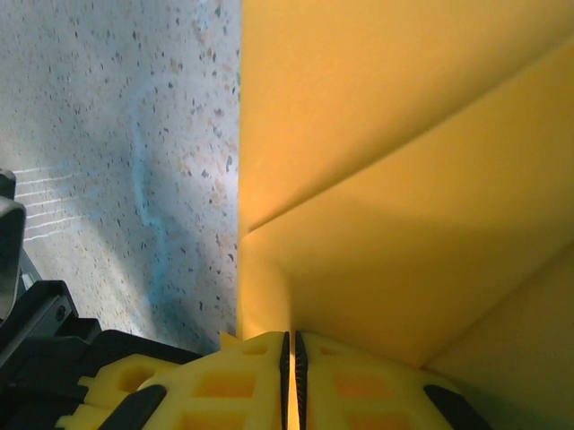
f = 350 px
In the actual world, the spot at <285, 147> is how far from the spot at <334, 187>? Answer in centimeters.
Roughly 1.6 cm.
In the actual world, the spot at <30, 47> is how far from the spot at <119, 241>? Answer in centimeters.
Roughly 13.4 cm.
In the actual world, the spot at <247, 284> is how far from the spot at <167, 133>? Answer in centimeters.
Roughly 5.7 cm.
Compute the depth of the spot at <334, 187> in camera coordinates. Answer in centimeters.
Roughly 7.2 cm.
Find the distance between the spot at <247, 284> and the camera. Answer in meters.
Roughly 0.104 m.
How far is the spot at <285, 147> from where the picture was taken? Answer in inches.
Roughly 3.1 in.
